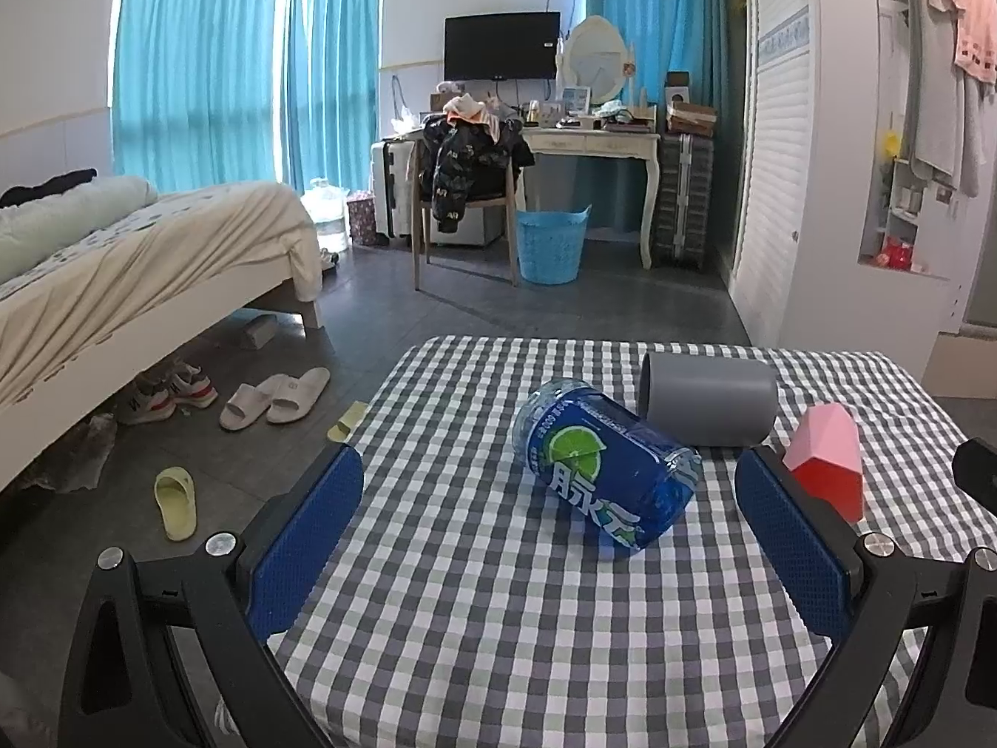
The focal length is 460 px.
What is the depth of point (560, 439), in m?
0.260
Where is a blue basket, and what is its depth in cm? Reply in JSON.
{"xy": [549, 237], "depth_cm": 198.1}
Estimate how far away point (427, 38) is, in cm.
247.9
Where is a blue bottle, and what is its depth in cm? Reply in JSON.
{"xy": [628, 478], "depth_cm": 23.1}
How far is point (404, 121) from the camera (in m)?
2.521
